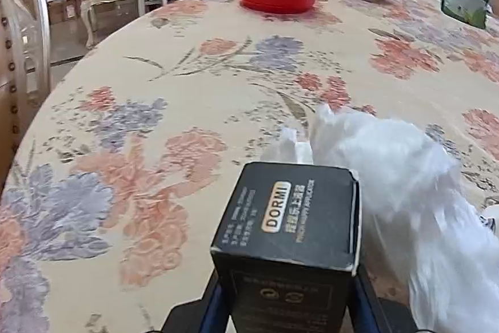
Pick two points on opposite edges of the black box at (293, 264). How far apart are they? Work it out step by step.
Physical size ~ 3.8 cm
Edge pixels: (211, 253), (354, 272)
Apparent size = sqrt((354 - 211)**2 + (272 - 253)**2) = 144 px
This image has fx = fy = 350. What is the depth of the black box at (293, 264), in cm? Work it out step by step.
Depth = focal length * physical size / apparent size = 350 * 3.8 / 144 = 9.2 cm
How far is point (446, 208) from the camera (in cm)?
14.1
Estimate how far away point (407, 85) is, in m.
0.39
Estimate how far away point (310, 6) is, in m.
0.56
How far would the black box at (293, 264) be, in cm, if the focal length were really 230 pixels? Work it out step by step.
Depth = focal length * physical size / apparent size = 230 * 3.8 / 144 = 6.1 cm
